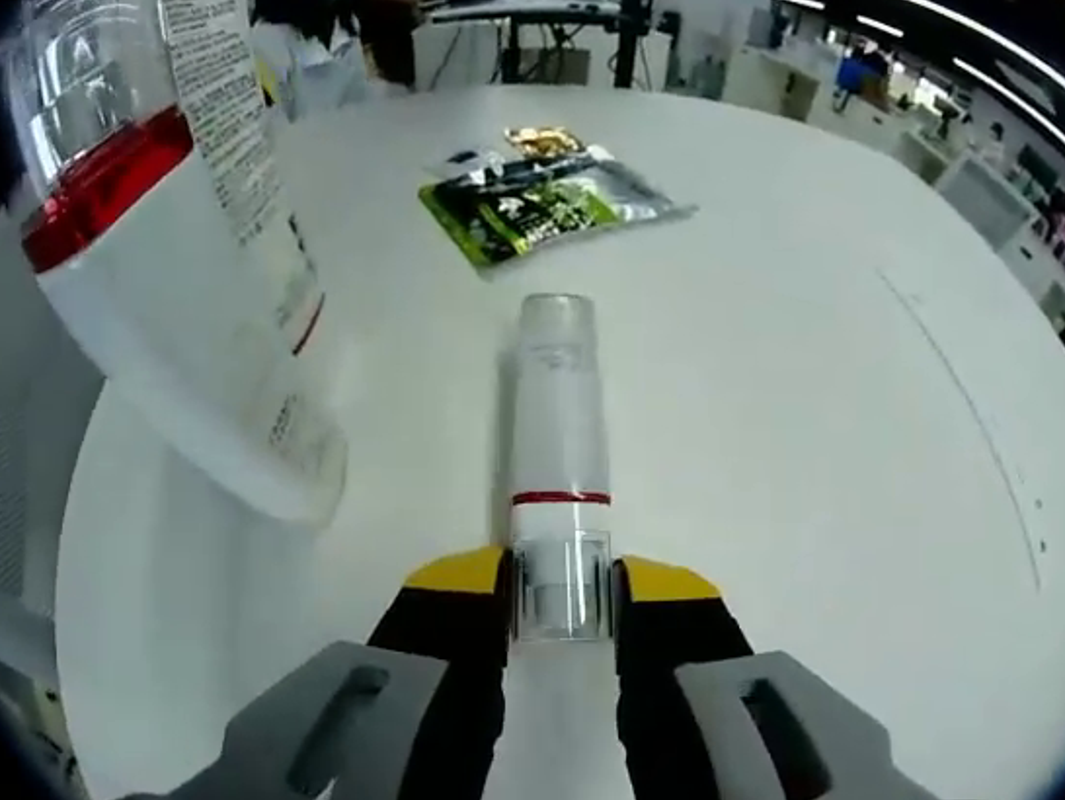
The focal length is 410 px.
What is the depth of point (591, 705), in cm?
9.3
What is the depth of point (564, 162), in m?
0.291
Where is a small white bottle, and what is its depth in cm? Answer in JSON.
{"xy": [562, 498], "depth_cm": 10.9}
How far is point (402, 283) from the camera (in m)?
0.202
